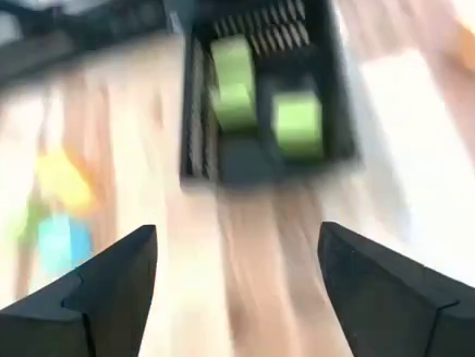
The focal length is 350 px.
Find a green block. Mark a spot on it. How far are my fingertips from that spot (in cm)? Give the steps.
Where the fingertips would meet: at (239, 240), depth ≈ 10.9 cm
Green block: at (295, 105), depth ≈ 24.3 cm
Forward = object depth - fingertip depth = 24.3 - 10.9 = 13.4 cm
Right of the fingertips ≈ 5.2 cm
Down from the fingertips ≈ -7.0 cm
Distance = √(forward² + right² + down²) = √(13.4² + 5.2² + (-7.0)²) = 16.0 cm
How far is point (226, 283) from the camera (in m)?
0.248
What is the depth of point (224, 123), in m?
0.285
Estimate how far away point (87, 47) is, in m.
0.383
